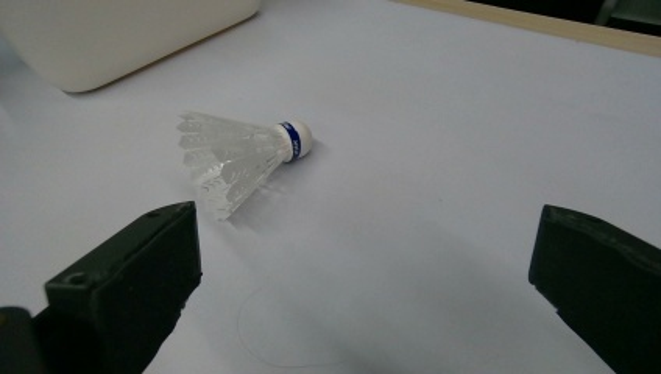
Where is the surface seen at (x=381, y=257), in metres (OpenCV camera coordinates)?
(0.026, 0.036, 0.173)

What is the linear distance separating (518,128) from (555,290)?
18.1 cm

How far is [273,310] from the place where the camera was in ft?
0.525

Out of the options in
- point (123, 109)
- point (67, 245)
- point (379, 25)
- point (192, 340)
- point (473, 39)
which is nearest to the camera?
point (192, 340)

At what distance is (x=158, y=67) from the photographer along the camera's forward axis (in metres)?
0.345

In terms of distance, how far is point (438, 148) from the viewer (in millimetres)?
226

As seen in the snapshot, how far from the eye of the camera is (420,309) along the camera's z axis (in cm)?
15.3

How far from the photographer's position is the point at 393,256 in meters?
0.173

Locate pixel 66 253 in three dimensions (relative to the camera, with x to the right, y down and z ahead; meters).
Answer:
(-0.154, 0.039, 0.197)

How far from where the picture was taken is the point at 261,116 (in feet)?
0.888

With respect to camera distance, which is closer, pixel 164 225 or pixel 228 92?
pixel 164 225

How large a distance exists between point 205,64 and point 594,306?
1.170ft

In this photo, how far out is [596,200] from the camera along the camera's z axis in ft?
0.601

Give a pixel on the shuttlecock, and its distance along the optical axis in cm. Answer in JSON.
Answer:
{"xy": [237, 156], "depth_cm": 18.0}

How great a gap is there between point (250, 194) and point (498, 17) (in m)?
0.329

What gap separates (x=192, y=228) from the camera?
86 millimetres

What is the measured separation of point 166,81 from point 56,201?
15.0 centimetres

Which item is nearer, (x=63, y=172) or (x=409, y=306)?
(x=409, y=306)
